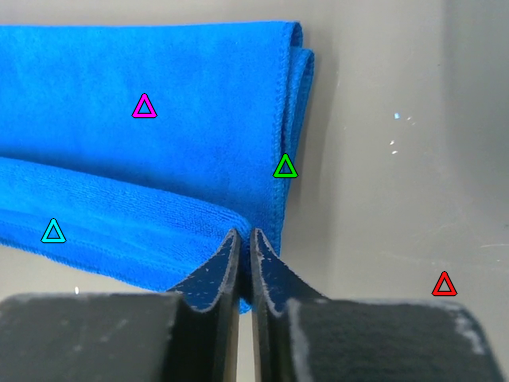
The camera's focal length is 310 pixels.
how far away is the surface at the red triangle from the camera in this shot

About 16.0 centimetres.

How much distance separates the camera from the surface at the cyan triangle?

Depth: 22.2 centimetres.

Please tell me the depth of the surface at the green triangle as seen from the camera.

The depth is 17.2 centimetres.

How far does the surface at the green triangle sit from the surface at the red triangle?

They're about 10.3 centimetres apart.

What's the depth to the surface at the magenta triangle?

Looks like 19.6 centimetres.

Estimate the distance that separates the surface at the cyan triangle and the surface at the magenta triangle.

It's about 11.5 centimetres.

